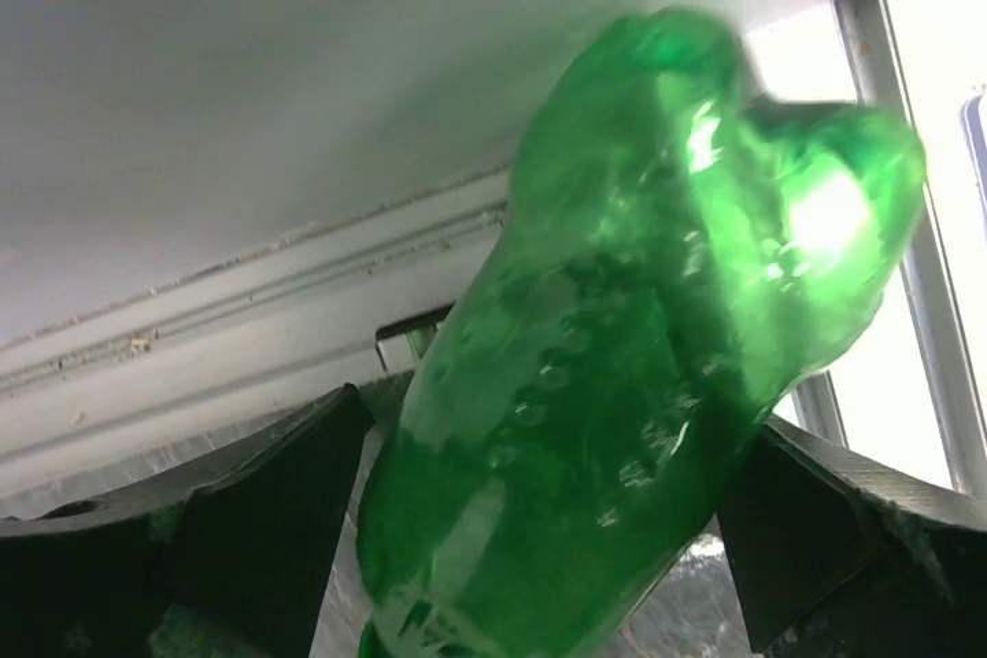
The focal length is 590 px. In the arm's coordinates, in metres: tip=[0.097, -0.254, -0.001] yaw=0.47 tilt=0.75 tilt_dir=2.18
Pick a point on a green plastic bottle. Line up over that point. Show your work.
Green plastic bottle: at (614, 357)
Spot straight below the gripper: (528, 397)
Offset right in the picture ≈ 0.021 m
Offset up in the picture ≈ 0.022 m
Picture right, in the arm's axes = (cos(yaw), sin(yaw)) = (cos(0.47), sin(0.47)) = (0.892, 0.453)
Picture up, in the arm's axes = (-sin(yaw), cos(yaw)) = (-0.453, 0.892)
Move = offset right · picture right + offset up · picture up = 0.021 · (0.892, 0.453) + 0.022 · (-0.453, 0.892) = (0.009, 0.029) m
Target = tip + move = (0.097, -0.254) + (0.009, 0.029) = (0.106, -0.225) m
Length of the move = √(0.009² + 0.029²) = 0.030 m
Already lined up (within 0.02 m)? 0.030 ≥ 0.02, so no
